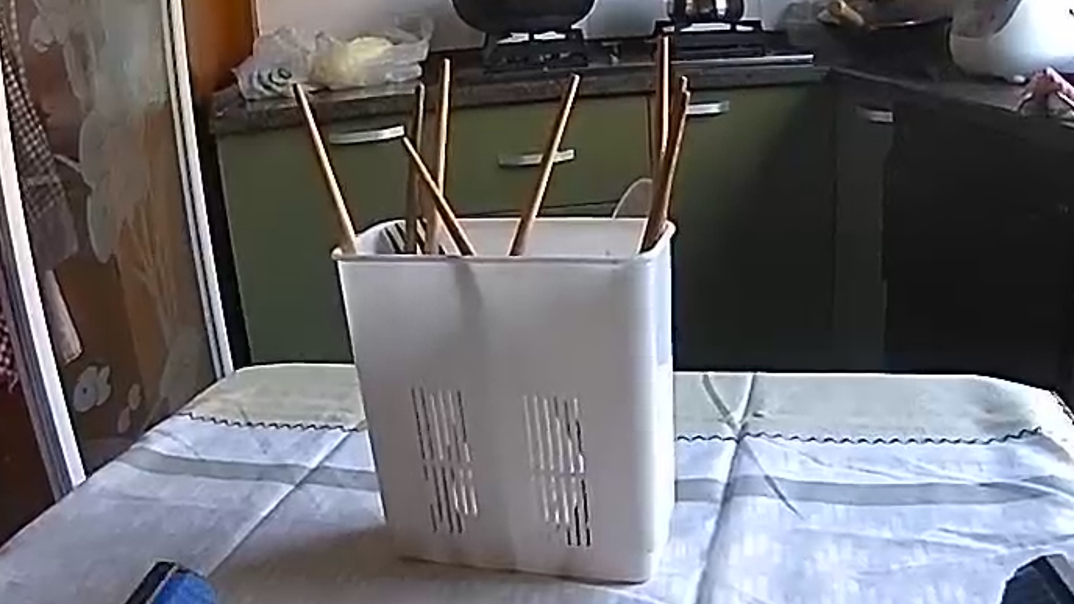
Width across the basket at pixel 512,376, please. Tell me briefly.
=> The true width of the basket at pixel 512,376 is 0.138 m.
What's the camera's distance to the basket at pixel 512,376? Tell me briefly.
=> Measured from the camera, the basket at pixel 512,376 is 0.400 m away.
